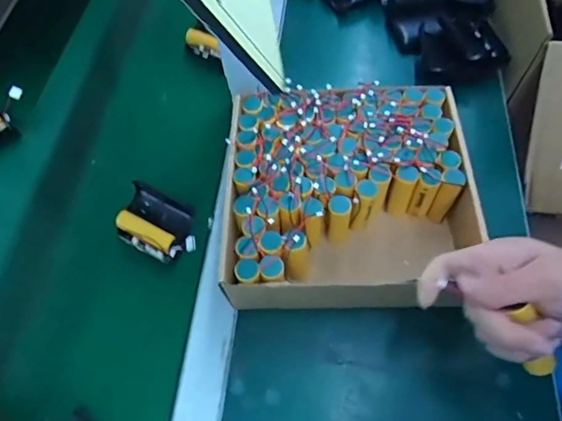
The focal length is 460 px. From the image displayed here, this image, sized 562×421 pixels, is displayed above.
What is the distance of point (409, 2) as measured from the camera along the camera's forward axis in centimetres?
61.6

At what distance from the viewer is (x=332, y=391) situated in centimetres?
42.4

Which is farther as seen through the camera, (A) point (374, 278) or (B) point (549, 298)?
(A) point (374, 278)

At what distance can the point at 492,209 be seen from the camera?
54.2cm

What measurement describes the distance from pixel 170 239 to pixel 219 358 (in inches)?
5.28

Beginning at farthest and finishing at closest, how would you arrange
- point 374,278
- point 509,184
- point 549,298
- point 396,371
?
point 509,184 → point 374,278 → point 396,371 → point 549,298

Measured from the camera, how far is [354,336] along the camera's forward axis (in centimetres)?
44.4

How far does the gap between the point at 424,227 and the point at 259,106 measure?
0.730 feet

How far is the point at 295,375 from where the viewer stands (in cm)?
43.0

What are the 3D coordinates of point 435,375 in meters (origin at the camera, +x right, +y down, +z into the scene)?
(0.144, 0.153, 0.426)

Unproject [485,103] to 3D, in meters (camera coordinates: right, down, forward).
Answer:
(0.257, -0.135, 0.577)

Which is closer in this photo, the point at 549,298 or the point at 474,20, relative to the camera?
the point at 549,298

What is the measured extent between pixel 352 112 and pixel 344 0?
29.0 cm

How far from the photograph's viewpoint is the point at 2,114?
595 millimetres

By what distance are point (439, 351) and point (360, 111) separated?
251 mm

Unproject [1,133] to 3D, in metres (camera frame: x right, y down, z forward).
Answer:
(-0.367, -0.102, 0.603)

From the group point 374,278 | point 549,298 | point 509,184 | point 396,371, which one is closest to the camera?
point 549,298

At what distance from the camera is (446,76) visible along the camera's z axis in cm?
57.1

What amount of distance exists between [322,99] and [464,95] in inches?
8.14

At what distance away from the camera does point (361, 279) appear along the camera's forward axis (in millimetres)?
473

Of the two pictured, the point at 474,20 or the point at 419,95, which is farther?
the point at 474,20

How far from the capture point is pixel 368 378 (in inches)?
16.85

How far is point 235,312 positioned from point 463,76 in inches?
15.78
